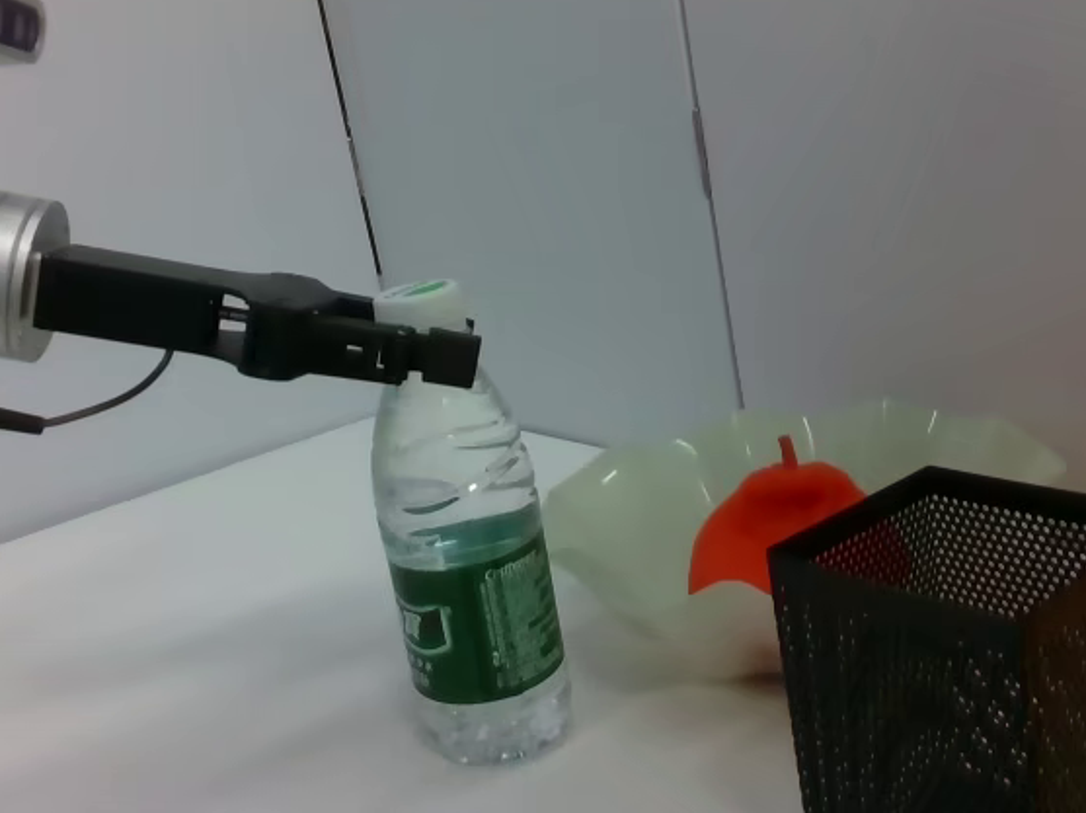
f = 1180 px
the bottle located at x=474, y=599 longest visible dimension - 14 cm
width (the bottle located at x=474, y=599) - 6 cm
